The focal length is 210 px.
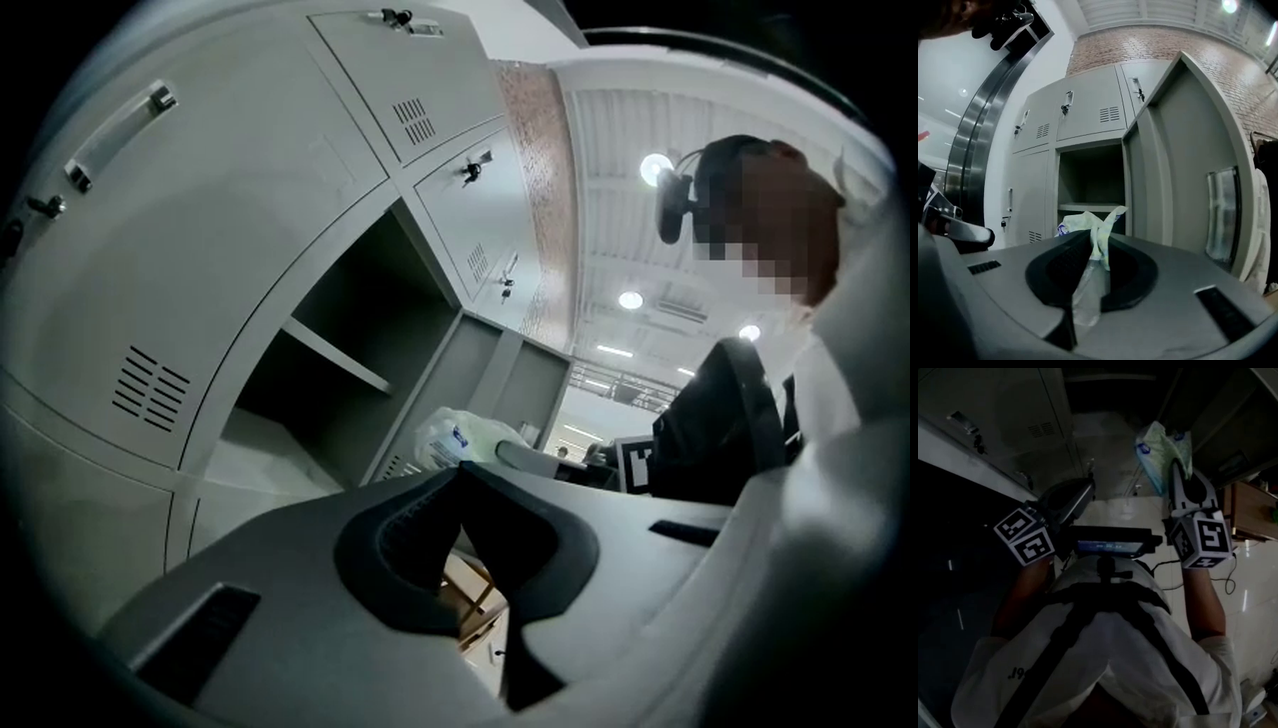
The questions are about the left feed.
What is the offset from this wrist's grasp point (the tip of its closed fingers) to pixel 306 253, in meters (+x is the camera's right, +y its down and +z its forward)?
(-0.166, -0.167, 0.073)

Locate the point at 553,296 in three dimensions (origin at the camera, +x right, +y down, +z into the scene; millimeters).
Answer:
(1329, -912, 2751)

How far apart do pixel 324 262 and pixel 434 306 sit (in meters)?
0.288

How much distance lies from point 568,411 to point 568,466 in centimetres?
471.8

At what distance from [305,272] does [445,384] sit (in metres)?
0.292

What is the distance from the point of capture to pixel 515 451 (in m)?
0.234

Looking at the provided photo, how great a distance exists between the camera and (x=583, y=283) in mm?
4300

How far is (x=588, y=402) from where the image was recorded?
4.179 meters

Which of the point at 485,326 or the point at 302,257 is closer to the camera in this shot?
the point at 302,257

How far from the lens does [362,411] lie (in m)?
0.417

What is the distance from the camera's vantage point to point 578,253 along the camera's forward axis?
3.621 m

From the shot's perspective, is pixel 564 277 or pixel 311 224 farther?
pixel 564 277

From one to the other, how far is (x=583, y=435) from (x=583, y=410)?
2.362 feet

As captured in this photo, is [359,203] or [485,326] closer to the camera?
[359,203]

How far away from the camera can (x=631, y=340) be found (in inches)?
181.96

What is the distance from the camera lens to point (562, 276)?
289.1 cm

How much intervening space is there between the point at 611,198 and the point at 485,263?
160.49 inches

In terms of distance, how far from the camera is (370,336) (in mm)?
512

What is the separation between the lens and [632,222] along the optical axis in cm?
270.3

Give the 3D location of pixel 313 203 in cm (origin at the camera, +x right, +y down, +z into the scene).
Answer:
(-15.0, -16.5, 16.8)

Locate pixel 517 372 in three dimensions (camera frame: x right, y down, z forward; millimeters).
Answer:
(116, 21, 411)

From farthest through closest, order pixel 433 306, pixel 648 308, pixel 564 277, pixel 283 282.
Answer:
pixel 648 308
pixel 564 277
pixel 433 306
pixel 283 282

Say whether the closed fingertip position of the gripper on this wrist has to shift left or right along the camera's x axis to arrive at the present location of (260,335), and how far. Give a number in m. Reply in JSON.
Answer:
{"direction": "left", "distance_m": 0.205}

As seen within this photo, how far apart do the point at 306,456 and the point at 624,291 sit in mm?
5449

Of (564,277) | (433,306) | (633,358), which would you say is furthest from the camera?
(633,358)

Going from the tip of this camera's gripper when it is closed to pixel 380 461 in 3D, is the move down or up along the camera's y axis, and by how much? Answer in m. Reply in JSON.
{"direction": "down", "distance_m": 0.129}

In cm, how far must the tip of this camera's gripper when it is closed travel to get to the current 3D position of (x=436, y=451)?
11.6
